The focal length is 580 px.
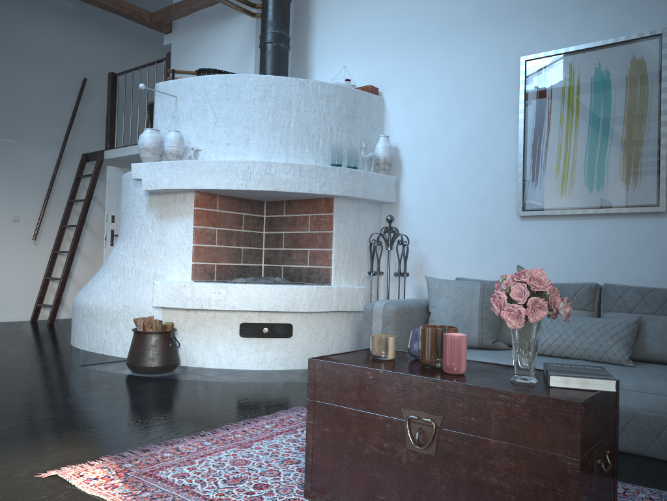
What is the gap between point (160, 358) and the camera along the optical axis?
13.6 feet

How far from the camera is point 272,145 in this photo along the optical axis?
456 centimetres

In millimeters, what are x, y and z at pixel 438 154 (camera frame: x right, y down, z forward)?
(863, -788, 4737)

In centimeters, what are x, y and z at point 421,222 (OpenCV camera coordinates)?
(73, -23, 481)

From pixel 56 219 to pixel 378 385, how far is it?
696 centimetres

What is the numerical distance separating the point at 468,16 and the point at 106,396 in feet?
12.6

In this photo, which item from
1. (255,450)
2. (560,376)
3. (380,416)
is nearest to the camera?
(560,376)

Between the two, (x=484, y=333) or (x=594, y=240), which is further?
(x=594, y=240)

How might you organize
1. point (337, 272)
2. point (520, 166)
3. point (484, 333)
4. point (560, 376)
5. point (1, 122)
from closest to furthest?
point (560, 376)
point (484, 333)
point (520, 166)
point (337, 272)
point (1, 122)

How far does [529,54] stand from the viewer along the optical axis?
4304 mm

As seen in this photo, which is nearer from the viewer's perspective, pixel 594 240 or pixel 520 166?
pixel 594 240

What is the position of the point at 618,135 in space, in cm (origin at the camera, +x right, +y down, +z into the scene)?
(191, -77, 387)

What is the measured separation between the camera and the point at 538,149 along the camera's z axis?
4.20 m

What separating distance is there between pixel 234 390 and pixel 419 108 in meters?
2.75

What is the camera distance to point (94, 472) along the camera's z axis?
218 centimetres

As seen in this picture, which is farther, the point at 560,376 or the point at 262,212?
the point at 262,212

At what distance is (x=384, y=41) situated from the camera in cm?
511

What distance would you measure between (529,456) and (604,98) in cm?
316

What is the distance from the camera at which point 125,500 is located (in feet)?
6.41

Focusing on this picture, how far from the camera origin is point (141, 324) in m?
4.17

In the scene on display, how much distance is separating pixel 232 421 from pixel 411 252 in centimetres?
238

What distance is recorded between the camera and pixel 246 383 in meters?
3.91

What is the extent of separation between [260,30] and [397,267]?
2.90 metres
